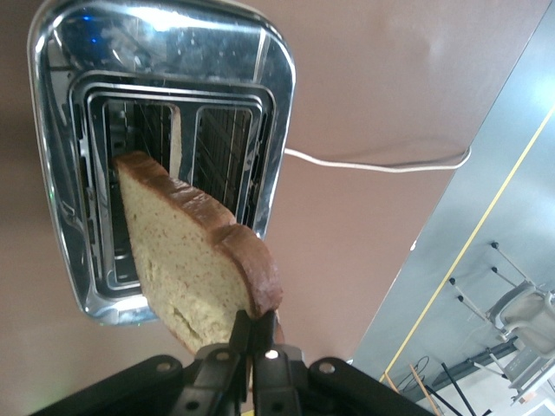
Where in the image can you see the bread? Not visible? Then just say "None".
(186, 261)
From this vantage point, how far off is the toaster at (277, 87)? Not visible? Then just say "None".
0.221 metres.
